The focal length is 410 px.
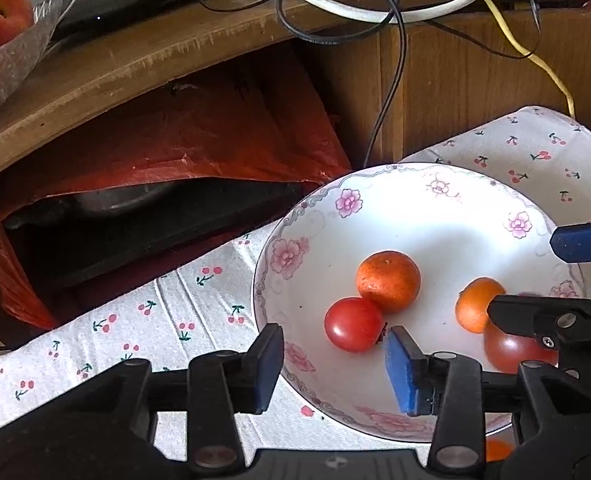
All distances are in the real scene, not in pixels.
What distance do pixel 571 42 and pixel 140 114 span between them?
406 millimetres

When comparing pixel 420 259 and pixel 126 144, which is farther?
pixel 126 144

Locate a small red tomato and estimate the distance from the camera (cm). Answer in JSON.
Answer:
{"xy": [353, 324], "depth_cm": 20.1}

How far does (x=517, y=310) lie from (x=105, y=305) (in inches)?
9.70

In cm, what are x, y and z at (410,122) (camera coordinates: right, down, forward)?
(9.1, -9.5, 31.3)

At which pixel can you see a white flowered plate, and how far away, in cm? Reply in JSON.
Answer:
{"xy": [443, 198], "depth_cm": 25.9}

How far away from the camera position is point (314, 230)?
0.26m

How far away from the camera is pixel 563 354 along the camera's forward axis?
107mm

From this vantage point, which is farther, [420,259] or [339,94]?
[339,94]

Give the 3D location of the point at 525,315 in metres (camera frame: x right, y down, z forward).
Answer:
(0.088, 0.029, 0.139)

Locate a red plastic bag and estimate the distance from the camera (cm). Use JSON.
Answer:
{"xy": [166, 147], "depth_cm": 30.6}

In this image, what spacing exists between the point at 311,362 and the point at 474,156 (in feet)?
0.68

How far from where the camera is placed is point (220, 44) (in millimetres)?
217

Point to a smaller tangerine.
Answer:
[479,312]

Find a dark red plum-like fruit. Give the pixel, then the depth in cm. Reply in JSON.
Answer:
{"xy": [517, 348], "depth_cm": 15.8}

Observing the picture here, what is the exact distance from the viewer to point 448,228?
0.26 m

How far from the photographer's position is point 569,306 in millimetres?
116

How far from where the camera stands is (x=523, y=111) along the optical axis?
0.32 m

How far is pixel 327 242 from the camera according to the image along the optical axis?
26.0 cm

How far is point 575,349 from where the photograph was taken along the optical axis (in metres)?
0.10

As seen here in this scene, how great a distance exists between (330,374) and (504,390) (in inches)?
4.81

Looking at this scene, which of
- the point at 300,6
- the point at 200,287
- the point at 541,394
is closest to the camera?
the point at 541,394
